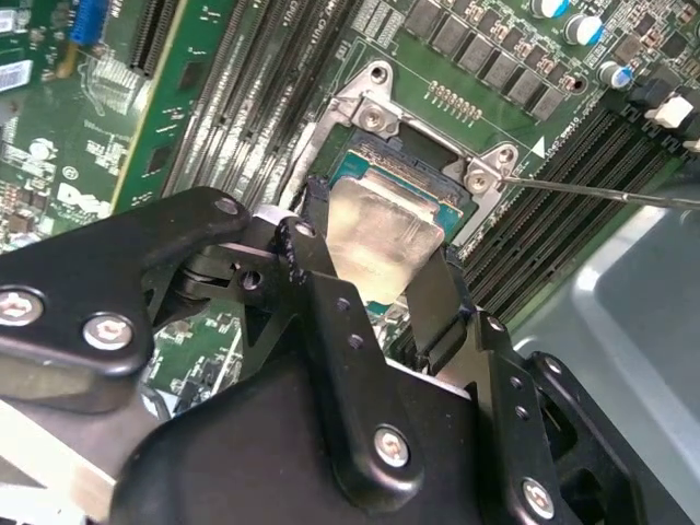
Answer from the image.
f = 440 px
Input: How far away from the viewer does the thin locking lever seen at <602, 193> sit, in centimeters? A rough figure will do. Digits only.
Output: 12
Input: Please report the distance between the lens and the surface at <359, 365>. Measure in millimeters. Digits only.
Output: 73
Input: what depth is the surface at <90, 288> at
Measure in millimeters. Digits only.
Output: 65
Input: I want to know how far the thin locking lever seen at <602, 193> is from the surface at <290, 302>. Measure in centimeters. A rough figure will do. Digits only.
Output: 9
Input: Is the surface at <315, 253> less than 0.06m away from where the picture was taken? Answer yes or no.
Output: No
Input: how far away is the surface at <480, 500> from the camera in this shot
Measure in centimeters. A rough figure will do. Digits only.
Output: 7
